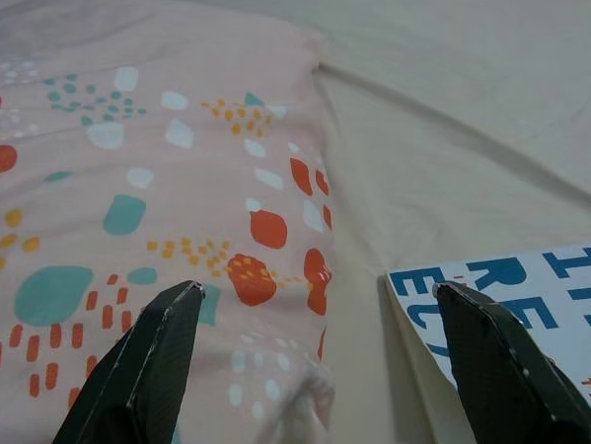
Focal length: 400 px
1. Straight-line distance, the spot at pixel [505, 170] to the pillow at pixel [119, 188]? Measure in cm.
38.0
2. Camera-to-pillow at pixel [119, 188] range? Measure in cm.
20.9
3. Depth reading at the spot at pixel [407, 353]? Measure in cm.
29.0
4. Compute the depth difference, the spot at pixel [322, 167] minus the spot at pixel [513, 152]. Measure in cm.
-8.0
